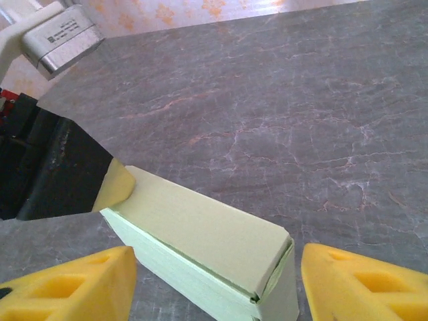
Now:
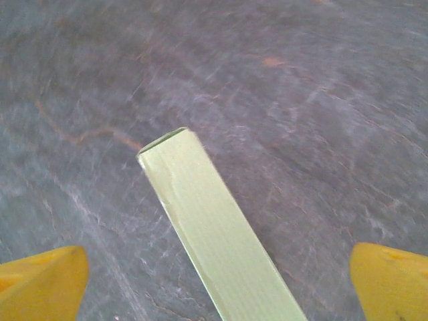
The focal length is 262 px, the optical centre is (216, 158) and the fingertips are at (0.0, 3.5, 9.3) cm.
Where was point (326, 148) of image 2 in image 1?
[268, 161]
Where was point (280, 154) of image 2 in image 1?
[235, 188]
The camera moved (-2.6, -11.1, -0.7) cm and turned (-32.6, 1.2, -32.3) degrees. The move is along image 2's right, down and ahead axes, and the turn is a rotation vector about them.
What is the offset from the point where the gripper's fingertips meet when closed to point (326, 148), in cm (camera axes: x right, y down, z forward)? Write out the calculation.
Same point in image 1: (268, 161)
Lens distortion: small
Corrected for the turn = (268, 161) rotated by (32.6, -1.2, 32.3) degrees = (303, 37)
Shift in y = 37 - 148 = -111 px
Pixels from centre = 37 - 158 = -121 px
Depth = (focal length × move down - pixels from centre × move ahead) / shift = (262 × (-11.1) - (-121) × (-0.7)) / (-111) = (-2908.2 - 84.7) / (-111) = -2992.9 / (-111) = 27.0 cm
Right of the camera = (x - centre x) × depth / focal length = (326 - 216) × 27.0 / 262 = 11.3 cm
Down from the camera = (y - centre y) × depth / focal length = (148 - 158) × 27.0 / 262 = -1.0 cm
Offset = (right, down, depth) - fingertips = (11.3, -1.0, 27.0) - (0.0, 3.5, 9.3) = (11.3, -4.5, 17.7) cm
Would the fingertips close on that exact spot? no
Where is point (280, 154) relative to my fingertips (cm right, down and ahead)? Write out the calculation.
Same point in image 1: (235, 188)
Lens distortion: small
Corrected for the turn = (235, 188) rotated by (32.6, -1.2, 32.3) degrees = (255, 44)
Shift in y = 44 - 154 = -110 px
Pixels from centre = 44 - 158 = -114 px
Depth = (focal length × move down - pixels from centre × move ahead) / shift = (262 × (-11.1) - (-114) × (-0.7)) / (-110) = (-2908.2 - 79.8) / (-110) = -2988 / (-110) = 27.2 cm
Right of the camera = (x - centre x) × depth / focal length = (280 - 216) × 27.2 / 262 = 6.6 cm
Down from the camera = (y - centre y) × depth / focal length = (154 - 158) × 27.2 / 262 = -0.4 cm
Offset = (right, down, depth) - fingertips = (6.6, -0.4, 27.2) - (0.0, 3.5, 9.3) = (6.6, -3.9, 17.9) cm
Would the fingertips close on that exact spot? no
